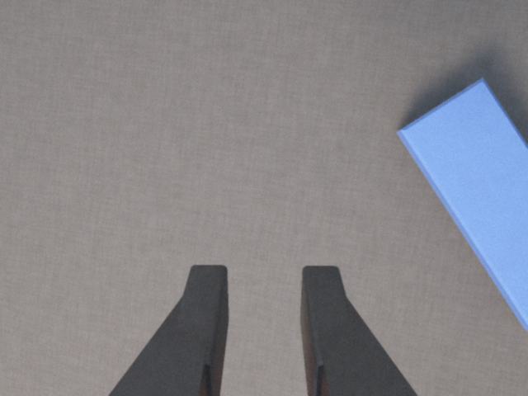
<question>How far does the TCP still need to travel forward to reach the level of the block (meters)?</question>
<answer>0.10</answer>
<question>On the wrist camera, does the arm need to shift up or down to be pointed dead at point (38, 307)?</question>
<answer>down</answer>
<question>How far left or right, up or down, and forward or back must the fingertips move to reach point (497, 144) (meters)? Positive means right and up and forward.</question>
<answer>(0.10, 0.01, 0.10)</answer>
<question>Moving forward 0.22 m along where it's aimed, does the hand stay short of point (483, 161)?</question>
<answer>no</answer>
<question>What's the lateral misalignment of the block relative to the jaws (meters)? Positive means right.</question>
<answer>0.10</answer>
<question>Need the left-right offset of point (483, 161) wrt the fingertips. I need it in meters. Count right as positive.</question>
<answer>0.10</answer>
